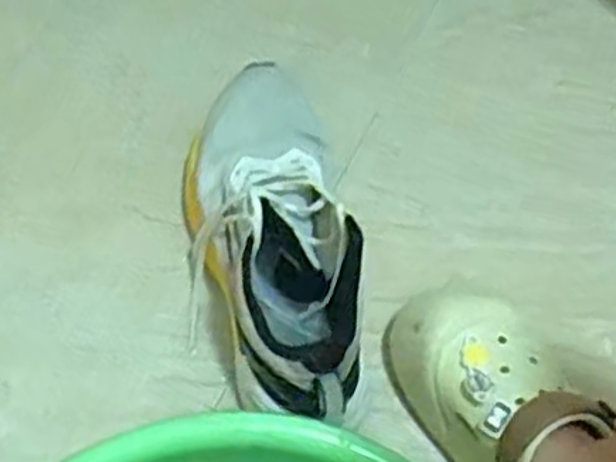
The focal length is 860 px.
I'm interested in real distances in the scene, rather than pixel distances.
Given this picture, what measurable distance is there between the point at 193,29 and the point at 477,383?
0.43 m

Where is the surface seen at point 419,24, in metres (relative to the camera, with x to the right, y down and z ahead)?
(0.118, -0.217, 0.902)

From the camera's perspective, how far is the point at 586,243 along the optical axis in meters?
0.73

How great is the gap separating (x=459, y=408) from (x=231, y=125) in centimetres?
27.6

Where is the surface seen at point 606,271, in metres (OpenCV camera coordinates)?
(0.253, 0.034, 0.722)

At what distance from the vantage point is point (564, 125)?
2.509 ft

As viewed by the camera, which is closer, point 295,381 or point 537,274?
point 295,381

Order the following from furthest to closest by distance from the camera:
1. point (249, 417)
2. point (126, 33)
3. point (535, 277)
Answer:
point (126, 33), point (535, 277), point (249, 417)

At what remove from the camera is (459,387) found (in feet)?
1.96

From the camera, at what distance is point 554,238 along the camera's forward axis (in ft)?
2.37

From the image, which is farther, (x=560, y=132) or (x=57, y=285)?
(x=560, y=132)

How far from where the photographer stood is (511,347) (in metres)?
0.62

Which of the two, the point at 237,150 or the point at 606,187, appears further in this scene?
the point at 606,187

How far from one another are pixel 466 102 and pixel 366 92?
0.10 m

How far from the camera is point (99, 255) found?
66.8 cm

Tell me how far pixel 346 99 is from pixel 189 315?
28.4 centimetres

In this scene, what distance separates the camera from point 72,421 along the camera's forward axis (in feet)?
1.97

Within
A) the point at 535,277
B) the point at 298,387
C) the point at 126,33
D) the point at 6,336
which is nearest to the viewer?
the point at 298,387

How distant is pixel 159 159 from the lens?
70.7 cm

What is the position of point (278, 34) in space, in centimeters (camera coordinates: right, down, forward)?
(-2.9, -19.1, 83.2)

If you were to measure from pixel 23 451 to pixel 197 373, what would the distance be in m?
0.13

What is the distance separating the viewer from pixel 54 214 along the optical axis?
671 mm

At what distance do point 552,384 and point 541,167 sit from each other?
233 millimetres
